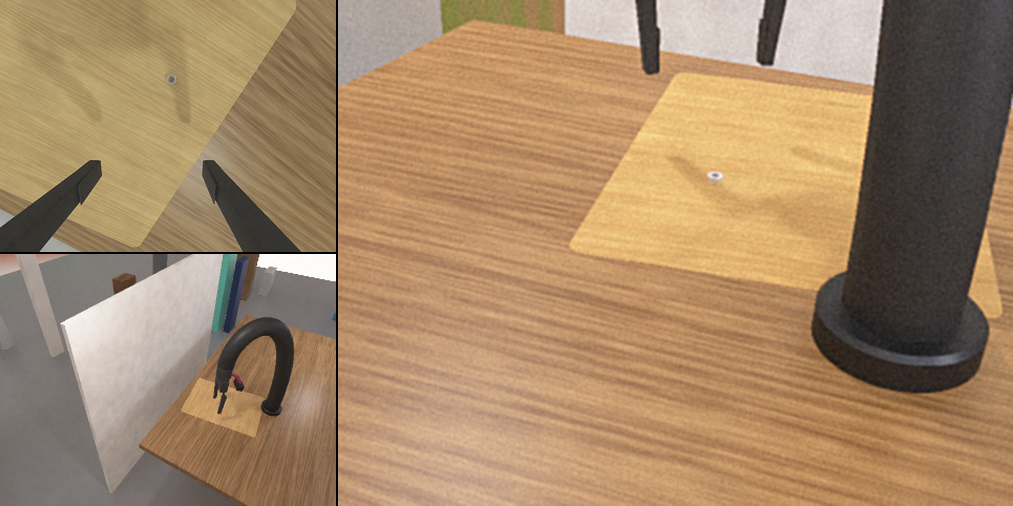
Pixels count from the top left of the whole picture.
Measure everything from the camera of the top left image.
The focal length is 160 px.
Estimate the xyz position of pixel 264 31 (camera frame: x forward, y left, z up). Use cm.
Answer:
(15.8, -9.4, 9.2)

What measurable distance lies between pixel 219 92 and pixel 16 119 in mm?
226

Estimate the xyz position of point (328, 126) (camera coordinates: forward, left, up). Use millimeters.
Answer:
(180, -178, -1)

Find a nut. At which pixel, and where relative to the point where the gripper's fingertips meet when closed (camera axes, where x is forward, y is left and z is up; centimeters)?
(171,76), offset (3.5, -1.6, 8.4)

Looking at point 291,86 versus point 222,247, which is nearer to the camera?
point 291,86

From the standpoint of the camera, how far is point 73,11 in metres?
0.155

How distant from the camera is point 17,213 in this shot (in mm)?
209

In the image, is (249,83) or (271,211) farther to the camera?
(271,211)

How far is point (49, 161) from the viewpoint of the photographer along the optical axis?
19.1 centimetres

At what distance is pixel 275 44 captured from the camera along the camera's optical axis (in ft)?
0.527

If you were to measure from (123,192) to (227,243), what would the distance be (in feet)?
0.515

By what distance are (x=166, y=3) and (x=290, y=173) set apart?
0.753 ft

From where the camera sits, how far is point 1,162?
7.56 inches

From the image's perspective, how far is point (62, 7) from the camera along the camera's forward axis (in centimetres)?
15.4

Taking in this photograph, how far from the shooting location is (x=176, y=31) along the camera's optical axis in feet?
0.519

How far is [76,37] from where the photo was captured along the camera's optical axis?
0.525 ft

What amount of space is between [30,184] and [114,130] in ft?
0.423
